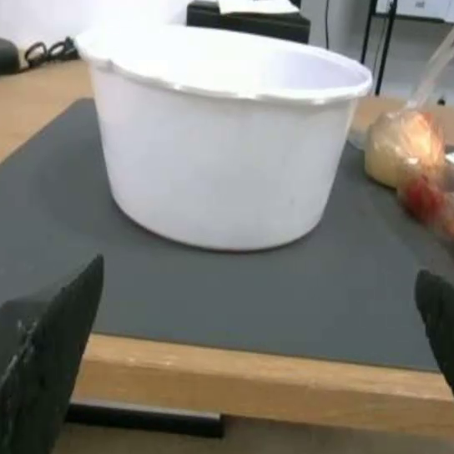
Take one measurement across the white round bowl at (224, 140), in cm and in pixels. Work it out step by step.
Actual size ≈ 17.9 cm
Endpoints: (99, 125), (340, 155)
Size in the image = sqrt((340 - 99)^2 + (155 - 125)^2) = 243 px
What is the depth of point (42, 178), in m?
0.363
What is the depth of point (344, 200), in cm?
39.4
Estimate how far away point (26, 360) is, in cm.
8.3
